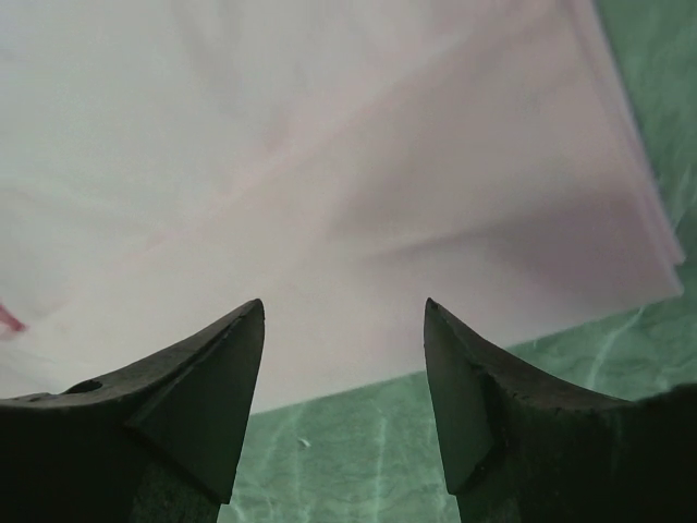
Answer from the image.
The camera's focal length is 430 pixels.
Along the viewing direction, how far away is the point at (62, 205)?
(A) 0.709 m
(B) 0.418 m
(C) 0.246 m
(C)

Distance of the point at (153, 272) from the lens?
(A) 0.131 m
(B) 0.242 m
(B)

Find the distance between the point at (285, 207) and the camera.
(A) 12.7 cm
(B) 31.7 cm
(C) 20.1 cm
(C)

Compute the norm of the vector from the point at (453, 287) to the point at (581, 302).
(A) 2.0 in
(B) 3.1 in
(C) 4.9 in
(A)

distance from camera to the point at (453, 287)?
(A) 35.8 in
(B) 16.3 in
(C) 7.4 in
(C)

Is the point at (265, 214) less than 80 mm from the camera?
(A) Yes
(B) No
(B)

